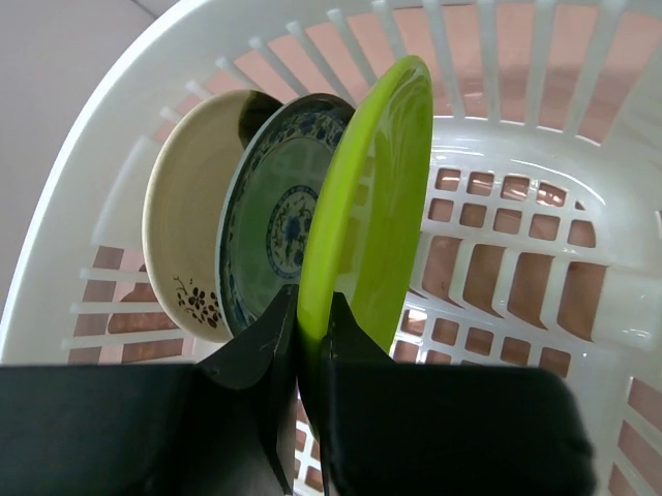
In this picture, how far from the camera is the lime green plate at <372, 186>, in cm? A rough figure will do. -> That's 18 centimeters.
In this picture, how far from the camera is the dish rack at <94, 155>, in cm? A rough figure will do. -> That's 22 centimeters.
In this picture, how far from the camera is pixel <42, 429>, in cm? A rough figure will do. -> That's 3 centimeters.
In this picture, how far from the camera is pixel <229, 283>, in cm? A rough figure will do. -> That's 18 centimeters.
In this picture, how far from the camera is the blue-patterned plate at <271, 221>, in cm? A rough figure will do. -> That's 21 centimeters.
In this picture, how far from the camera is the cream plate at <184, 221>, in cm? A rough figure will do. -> That's 21 centimeters.
